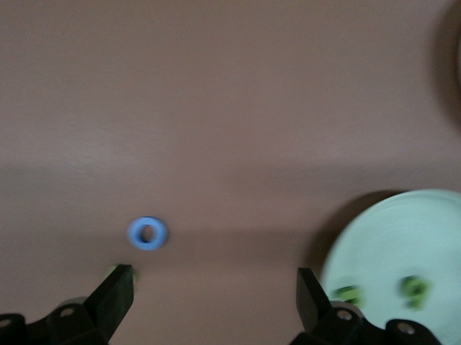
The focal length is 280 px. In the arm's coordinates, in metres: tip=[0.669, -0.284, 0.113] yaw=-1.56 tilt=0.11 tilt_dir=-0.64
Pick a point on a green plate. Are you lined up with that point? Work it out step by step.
Green plate: at (392, 264)
Where the gripper would land: (215, 236)
Offset right in the picture ≈ 0.187 m
Offset up in the picture ≈ -0.035 m
Picture right, in the arm's axes = (cos(yaw), sin(yaw)) = (cos(-1.56), sin(-1.56)) = (0.011, -1.000)
Picture up, in the arm's axes = (-sin(yaw), cos(yaw)) = (1.000, 0.011)
Move = offset right × picture right + offset up × picture up = 0.187 × (0.011, -1.000) + (-0.035) × (1.000, 0.011) = (-0.033, -0.187) m
Goal = tip + move = (0.669, -0.284) + (-0.033, -0.187) = (0.636, -0.471) m
Length of the move = √((-0.033)² + (-0.187)²) = 0.190 m
Lined up (within 0.02 m)? 0.190 ≥ 0.02, so no
